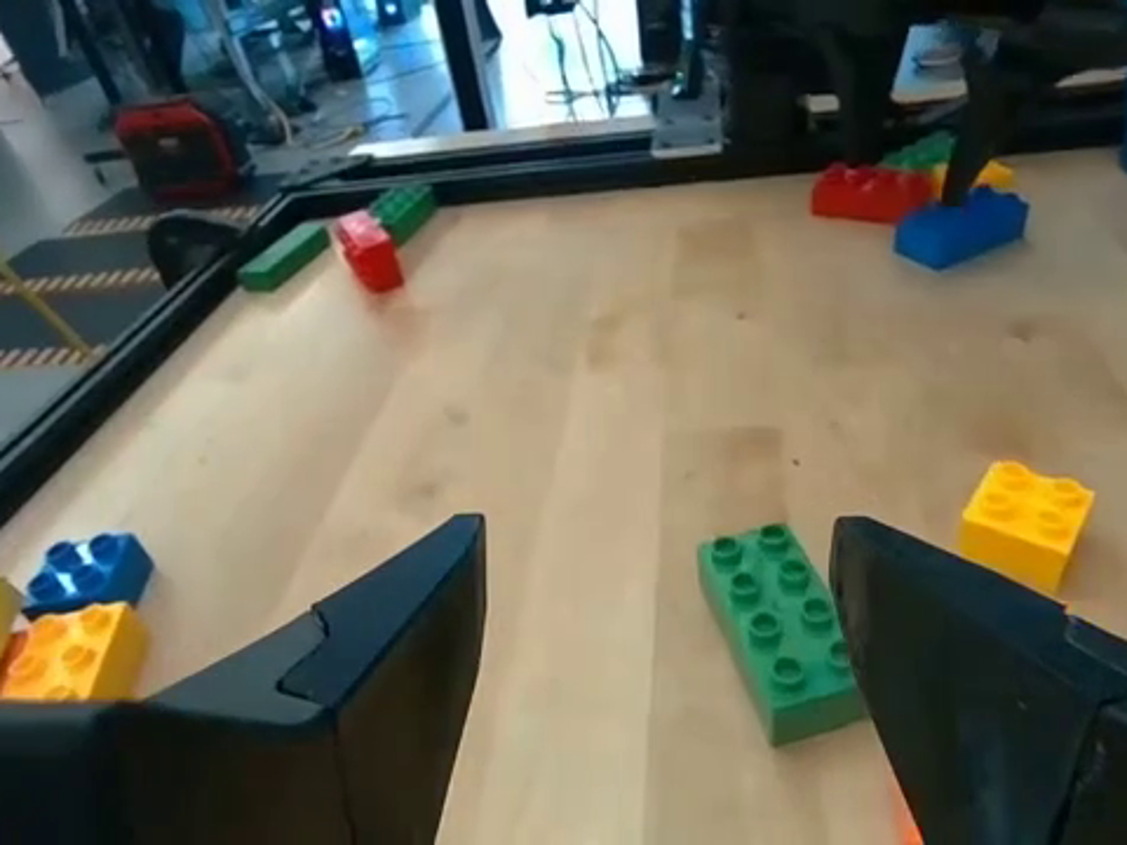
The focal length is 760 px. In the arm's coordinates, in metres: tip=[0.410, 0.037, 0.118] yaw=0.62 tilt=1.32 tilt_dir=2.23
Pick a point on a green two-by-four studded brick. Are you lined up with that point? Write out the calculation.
Green two-by-four studded brick: pixel (778, 632)
Going straight down, the gripper lands: below the image
Offset right in the image ~ 0.029 m
Offset up in the image ~ 0.067 m
Image right, in the arm's axes = (cos(yaw), sin(yaw)) = (cos(0.62), sin(0.62)) = (0.814, 0.581)
Image up, in the arm's axes = (-sin(yaw), cos(yaw)) = (-0.581, 0.814)
Move = offset right * image right + offset up * image up = 0.029 * (0.814, 0.581) + 0.067 * (-0.581, 0.814) = (-0.015, 0.071) m
New position = tip + move = (0.410, 0.037) + (-0.015, 0.071) = (0.395, 0.108) m
Length of the move = sqrt((-0.015)**2 + 0.071**2) = 0.073 m
Lined up (within 0.02 m)? 0.073 >= 0.02, so no
